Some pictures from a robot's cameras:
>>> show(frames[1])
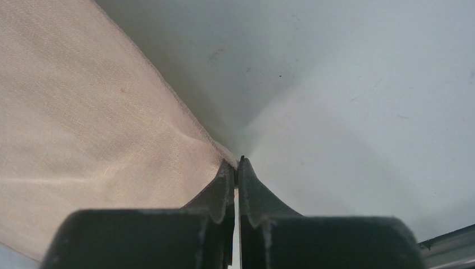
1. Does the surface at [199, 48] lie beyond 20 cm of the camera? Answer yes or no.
no
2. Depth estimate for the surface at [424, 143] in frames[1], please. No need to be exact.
about 14 cm
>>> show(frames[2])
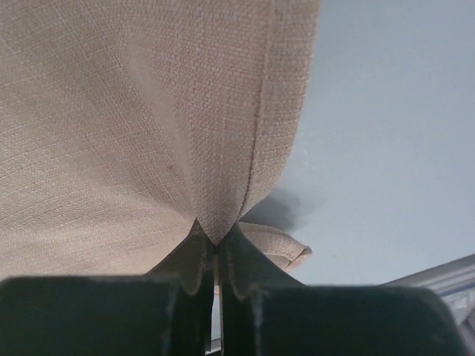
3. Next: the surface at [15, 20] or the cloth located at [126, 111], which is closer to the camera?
the surface at [15, 20]
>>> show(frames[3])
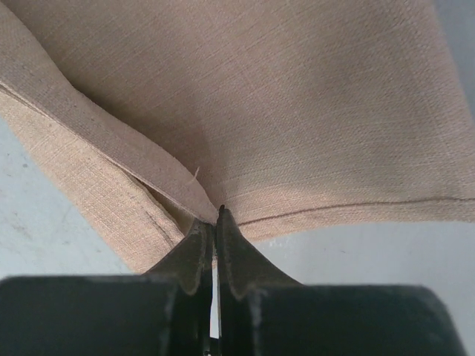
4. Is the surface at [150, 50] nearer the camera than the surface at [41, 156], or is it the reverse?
the surface at [150, 50]
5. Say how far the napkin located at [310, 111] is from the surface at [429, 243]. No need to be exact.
about 9 cm
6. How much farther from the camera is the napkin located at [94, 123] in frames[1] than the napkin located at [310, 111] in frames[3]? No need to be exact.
6 cm
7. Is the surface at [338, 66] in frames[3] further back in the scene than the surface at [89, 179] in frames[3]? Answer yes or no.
no
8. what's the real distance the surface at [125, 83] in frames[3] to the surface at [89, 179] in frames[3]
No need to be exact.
about 6 cm
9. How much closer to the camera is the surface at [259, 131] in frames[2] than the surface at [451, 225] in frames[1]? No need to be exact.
6 cm
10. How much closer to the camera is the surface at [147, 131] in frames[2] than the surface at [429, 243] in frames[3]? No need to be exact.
4 cm
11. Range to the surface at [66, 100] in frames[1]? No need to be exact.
about 17 cm
